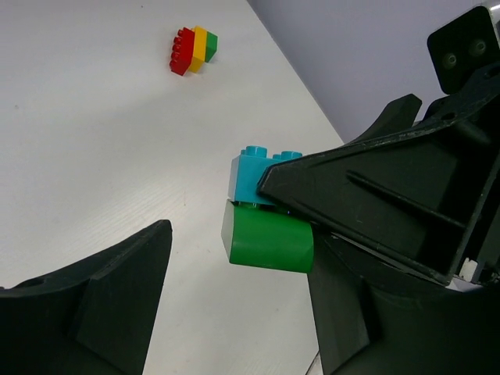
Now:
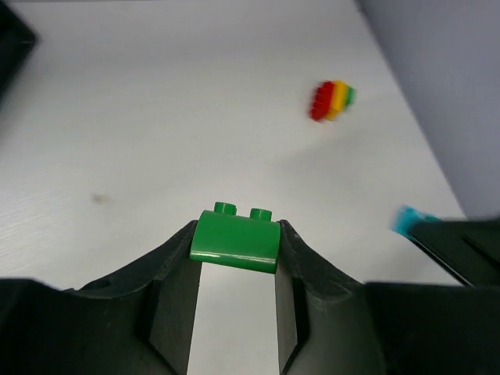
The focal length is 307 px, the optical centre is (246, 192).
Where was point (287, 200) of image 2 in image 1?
[156, 164]
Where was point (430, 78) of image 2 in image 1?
[297, 22]
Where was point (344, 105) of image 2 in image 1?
[208, 55]
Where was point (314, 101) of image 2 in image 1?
[172, 52]
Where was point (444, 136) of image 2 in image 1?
[320, 80]
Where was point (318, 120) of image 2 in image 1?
[181, 73]
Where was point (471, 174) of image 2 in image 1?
[349, 113]
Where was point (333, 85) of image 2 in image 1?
[194, 33]
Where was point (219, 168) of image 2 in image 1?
[59, 139]
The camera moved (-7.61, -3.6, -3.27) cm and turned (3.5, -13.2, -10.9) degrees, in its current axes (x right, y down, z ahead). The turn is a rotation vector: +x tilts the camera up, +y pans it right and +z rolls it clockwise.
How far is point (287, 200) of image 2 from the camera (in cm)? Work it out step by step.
In image 1: (156, 164)
Lens distortion: small
With the camera's turn undone = (156, 164) rotated by (-3.5, 13.2, 10.9) degrees = (234, 174)
Shift in x = 234 − 287 = -53 px
Pixels from centre = 234 − 246 = -12 px
Depth = (focal length × move right − pixels from centre × move ahead) / shift = (307 × (-7.61) − (-12) × (-3.27)) / (-53) = (-2336.27 − 39.24) / (-53) = -2375.51 / (-53) = 44.8 cm
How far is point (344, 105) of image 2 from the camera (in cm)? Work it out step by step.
In image 1: (208, 55)
Lens distortion: small
With the camera's turn undone = (208, 55) rotated by (-3.5, 13.2, 10.9) degrees = (303, 78)
Shift in x = 303 − 344 = -41 px
Pixels from centre = 303 − 246 = 57 px
Depth = (focal length × move right − pixels from centre × move ahead) / shift = (307 × (-7.61) − 57 × (-3.27)) / (-41) = (-2336.27 − (-186.39)) / (-41) = -2149.88 / (-41) = 52.4 cm
